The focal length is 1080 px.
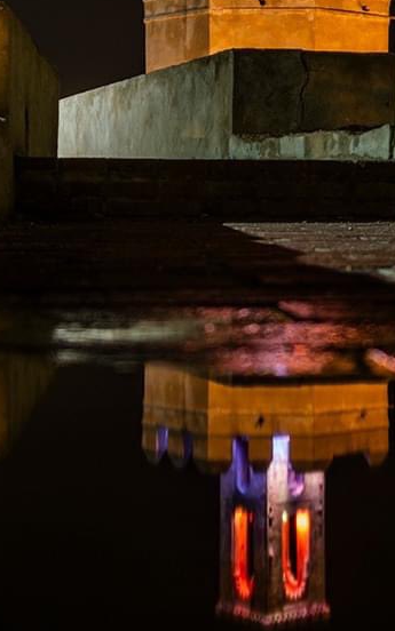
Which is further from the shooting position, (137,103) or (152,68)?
(152,68)

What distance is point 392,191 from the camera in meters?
6.61

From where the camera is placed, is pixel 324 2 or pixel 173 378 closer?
pixel 173 378

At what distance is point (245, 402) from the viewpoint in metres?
1.05

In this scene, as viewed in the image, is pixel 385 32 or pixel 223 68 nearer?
pixel 223 68

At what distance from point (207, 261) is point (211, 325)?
1313mm

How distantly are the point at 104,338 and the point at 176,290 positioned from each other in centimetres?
69

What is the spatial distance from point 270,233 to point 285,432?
3521mm

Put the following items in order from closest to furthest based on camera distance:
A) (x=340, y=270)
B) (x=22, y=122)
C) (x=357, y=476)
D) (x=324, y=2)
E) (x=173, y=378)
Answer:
(x=357, y=476) < (x=173, y=378) < (x=340, y=270) < (x=22, y=122) < (x=324, y=2)

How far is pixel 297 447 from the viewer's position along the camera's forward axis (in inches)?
34.7

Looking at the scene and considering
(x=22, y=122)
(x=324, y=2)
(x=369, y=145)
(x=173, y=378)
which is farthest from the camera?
(x=324, y=2)

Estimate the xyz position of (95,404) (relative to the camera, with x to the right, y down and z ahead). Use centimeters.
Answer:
(-10, 8, 106)

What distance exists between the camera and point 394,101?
15057mm

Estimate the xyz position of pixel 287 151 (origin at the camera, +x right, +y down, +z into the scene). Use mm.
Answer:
(1212, -2205, 14419)

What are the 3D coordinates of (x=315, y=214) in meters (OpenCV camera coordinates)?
(0.71, -0.61, 6.52)

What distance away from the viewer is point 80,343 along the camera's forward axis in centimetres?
144

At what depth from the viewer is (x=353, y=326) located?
1.61 metres

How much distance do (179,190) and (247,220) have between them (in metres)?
0.54

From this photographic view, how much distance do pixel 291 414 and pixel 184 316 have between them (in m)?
0.77

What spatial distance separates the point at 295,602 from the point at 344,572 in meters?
0.04

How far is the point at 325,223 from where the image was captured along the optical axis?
18.6 ft

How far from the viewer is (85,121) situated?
2271 cm

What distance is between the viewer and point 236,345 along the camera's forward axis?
1.42m
